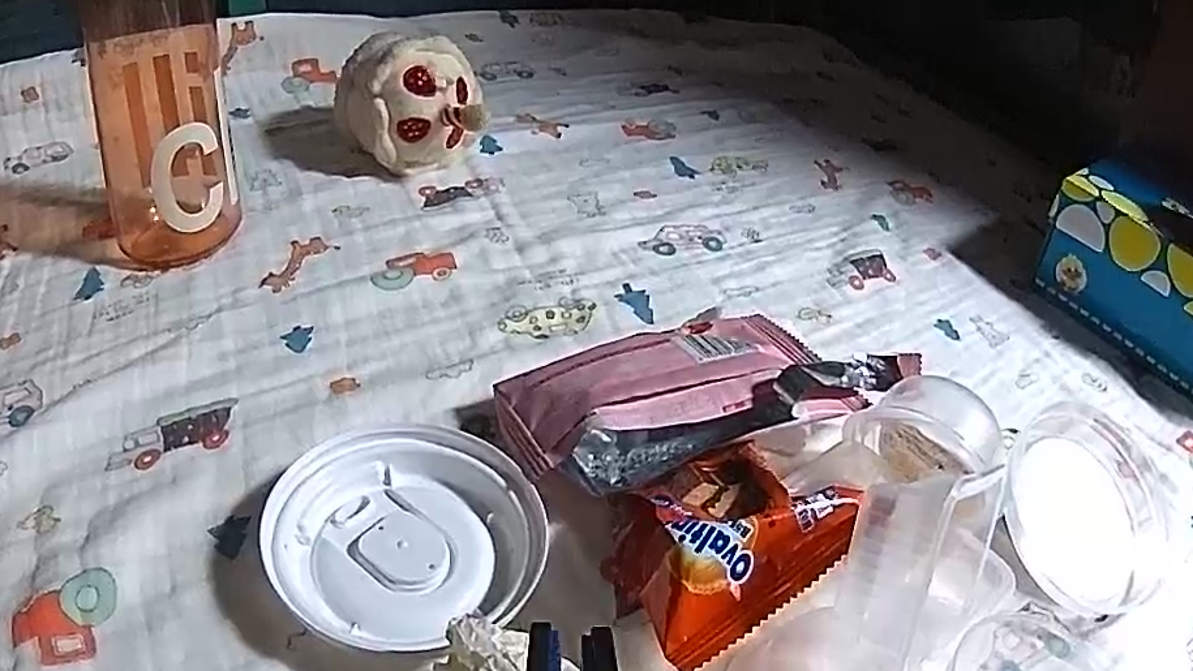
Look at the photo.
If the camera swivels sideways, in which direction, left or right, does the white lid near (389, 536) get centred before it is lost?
Left
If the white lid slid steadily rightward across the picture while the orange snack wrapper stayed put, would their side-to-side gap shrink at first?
Yes
